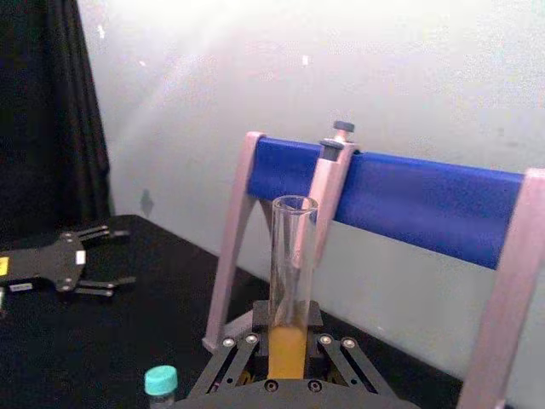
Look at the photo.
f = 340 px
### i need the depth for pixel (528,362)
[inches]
It's roughly 13.5 in from the lens.

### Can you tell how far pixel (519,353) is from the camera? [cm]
About 34.5 cm.

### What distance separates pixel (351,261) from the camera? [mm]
About 465 mm from the camera.

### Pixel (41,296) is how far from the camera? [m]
About 0.534 m.

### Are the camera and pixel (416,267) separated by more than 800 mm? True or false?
False

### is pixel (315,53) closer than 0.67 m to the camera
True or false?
True

